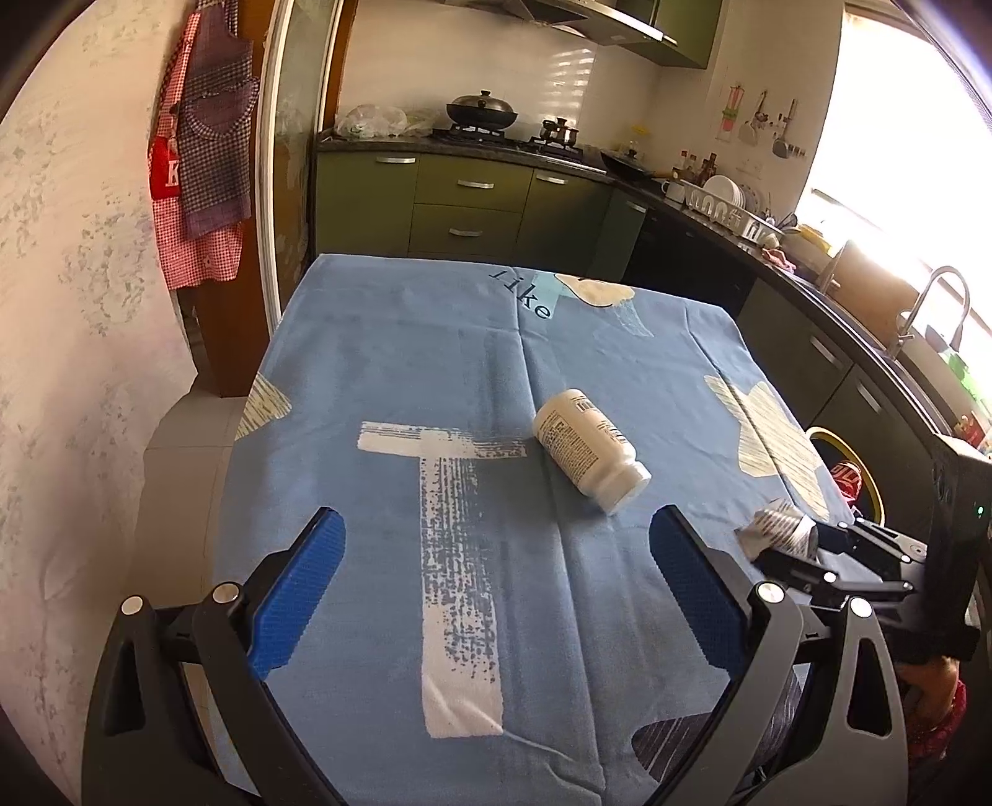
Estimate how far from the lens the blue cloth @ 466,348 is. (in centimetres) 35 centimetres.
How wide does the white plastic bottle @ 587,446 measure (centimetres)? 4 centimetres.
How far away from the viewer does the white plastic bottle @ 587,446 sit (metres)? 0.24 metres.
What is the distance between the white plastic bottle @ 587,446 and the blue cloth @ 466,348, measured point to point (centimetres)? 16 centimetres.
